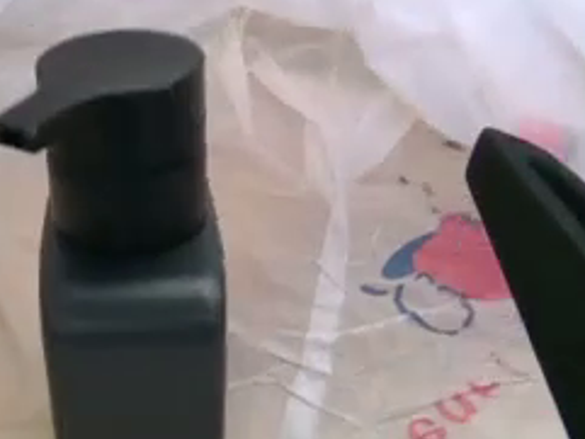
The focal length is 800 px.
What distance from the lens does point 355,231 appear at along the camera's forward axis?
0.324 meters

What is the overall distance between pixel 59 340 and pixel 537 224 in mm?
77

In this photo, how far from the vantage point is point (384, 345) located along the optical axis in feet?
0.936

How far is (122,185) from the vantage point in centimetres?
13.3

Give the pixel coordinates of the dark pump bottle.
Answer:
(132,338)

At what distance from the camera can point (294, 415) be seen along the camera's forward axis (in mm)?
257

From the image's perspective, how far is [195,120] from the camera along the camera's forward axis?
0.136 meters

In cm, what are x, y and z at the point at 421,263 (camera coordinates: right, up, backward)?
(4.5, -1.6, -31.7)

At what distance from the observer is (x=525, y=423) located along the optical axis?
26.4 cm

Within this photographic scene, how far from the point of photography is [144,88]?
0.123 meters

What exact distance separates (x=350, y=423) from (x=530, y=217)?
6.03 inches

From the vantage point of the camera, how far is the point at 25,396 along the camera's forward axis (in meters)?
0.241

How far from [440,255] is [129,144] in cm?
20.9

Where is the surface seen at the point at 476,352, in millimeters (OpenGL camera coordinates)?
(58, -44, -287)
